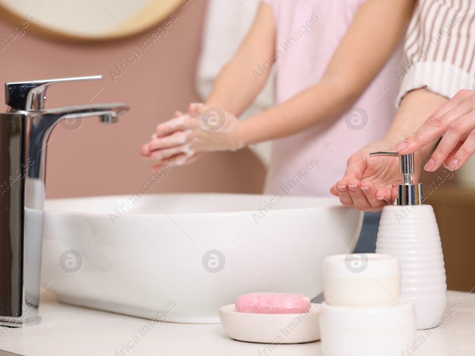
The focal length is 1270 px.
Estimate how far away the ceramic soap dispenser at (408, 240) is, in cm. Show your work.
Endpoints: (395, 151), (420, 329)
Actual size ≈ 18.4 cm
Size in the image = √((420 - 395)² + (329 - 151)²) = 180 px
Distance = focal length × actual size / size in the image = 1270 × 18.4 / 180 = 129.8 cm
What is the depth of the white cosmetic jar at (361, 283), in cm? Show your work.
Endpoints: (323, 280), (400, 280)
Actual size ≈ 7.3 cm
Size in the image = 400 - 323 = 77 px
Distance = focal length × actual size / size in the image = 1270 × 7.3 / 77 = 120.4 cm
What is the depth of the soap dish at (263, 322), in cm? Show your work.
Endpoints: (221, 324), (318, 324)
Actual size ≈ 9.7 cm
Size in the image = 318 - 221 = 97 px
Distance = focal length × actual size / size in the image = 1270 × 9.7 / 97 = 127.0 cm
